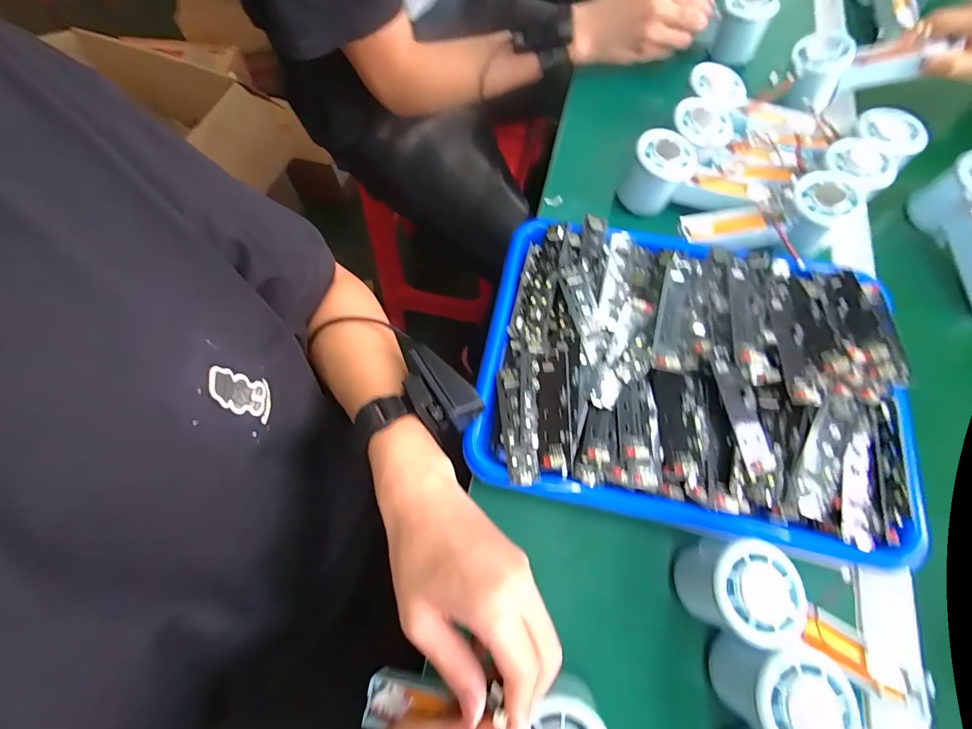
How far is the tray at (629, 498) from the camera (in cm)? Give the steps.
Opposite edges: (485, 338), (914, 437)
Physical span ≈ 35.2 cm
Apparent span = √((914 − 485)² + (437 − 338)²) = 440 px
Focal length ≈ 420 px
Depth = focal length × physical span ÷ apparent span = 420 × 35.2 ÷ 440 = 33.6 cm
